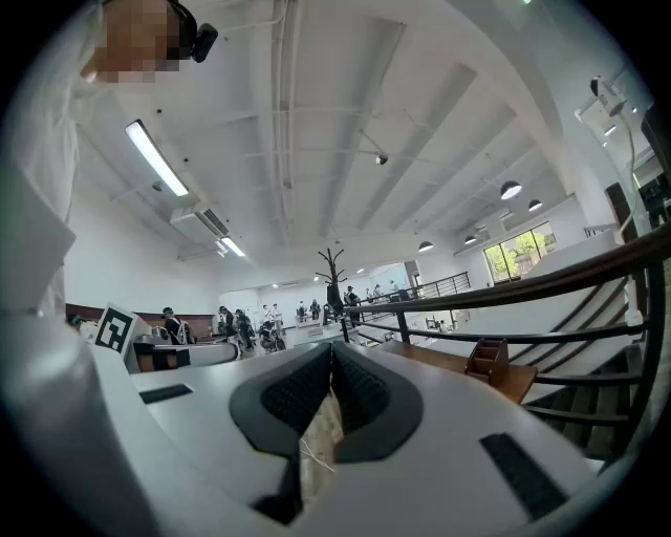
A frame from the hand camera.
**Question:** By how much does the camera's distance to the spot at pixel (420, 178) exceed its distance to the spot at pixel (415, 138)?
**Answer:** The front-to-back separation from the spot at pixel (415, 138) back to the spot at pixel (420, 178) is 1.15 metres.

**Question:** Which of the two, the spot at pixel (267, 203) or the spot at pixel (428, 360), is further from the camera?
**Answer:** Of the spot at pixel (267, 203) and the spot at pixel (428, 360), the one with the larger depth is the spot at pixel (267, 203).

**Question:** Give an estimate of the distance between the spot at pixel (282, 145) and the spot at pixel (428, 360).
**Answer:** Straight-line distance, the spot at pixel (282, 145) to the spot at pixel (428, 360): 3.02 metres.

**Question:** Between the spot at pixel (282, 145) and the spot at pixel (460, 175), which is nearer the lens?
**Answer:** Of the two, the spot at pixel (460, 175) and the spot at pixel (282, 145), the one nearest the camera is the spot at pixel (282, 145).

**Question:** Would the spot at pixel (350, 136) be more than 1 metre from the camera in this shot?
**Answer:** Yes

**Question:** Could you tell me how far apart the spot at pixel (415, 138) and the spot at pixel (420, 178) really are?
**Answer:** A string stretched from the spot at pixel (415, 138) to the spot at pixel (420, 178) would measure 1.36 metres.

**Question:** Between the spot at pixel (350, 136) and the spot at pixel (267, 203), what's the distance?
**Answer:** Measured in 3D, the distance from the spot at pixel (350, 136) to the spot at pixel (267, 203) is 2.43 metres.

